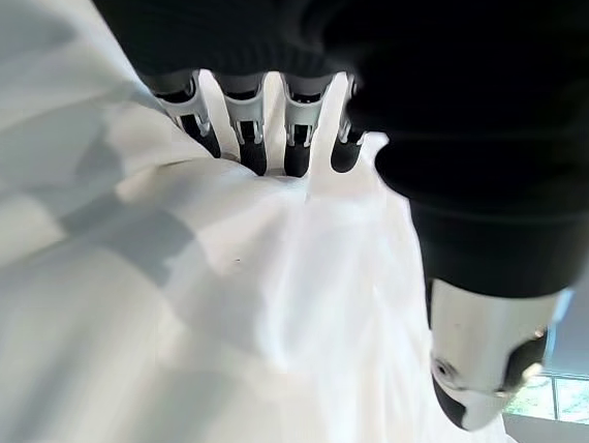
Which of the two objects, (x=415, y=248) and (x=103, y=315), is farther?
(x=415, y=248)

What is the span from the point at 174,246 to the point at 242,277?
3.2 cm

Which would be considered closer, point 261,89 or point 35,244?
point 35,244

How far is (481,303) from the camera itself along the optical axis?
0.065 metres

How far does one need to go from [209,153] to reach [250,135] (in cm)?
2.2

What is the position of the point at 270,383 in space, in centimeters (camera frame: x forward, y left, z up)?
(12.9, 1.0, -6.6)

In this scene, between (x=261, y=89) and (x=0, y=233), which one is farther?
(x=261, y=89)

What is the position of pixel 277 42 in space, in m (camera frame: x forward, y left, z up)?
(0.064, 0.003, 0.033)

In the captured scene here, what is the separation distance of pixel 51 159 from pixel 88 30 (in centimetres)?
5.5

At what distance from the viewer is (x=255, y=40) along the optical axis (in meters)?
0.065

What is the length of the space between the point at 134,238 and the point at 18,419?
0.202 feet

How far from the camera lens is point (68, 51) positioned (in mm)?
128

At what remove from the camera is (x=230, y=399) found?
11.7cm

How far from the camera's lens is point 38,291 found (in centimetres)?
9.9

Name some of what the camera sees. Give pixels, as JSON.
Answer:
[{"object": "cloth", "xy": [215, 317]}]

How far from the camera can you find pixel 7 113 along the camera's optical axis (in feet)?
0.370

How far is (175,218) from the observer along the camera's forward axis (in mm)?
132

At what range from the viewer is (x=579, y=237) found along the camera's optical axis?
2.12 inches
